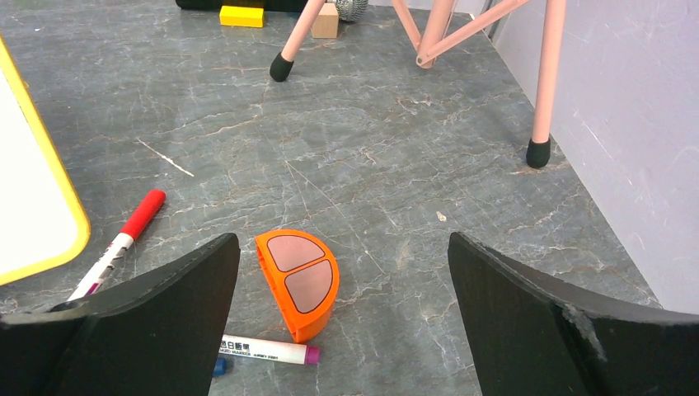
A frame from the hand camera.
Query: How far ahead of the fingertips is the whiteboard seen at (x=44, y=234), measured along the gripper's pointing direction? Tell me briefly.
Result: 2.8 cm ahead.
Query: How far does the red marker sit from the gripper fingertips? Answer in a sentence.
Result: Distance is 17.1 cm.
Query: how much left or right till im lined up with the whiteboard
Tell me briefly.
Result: Around 16.9 cm to the left.
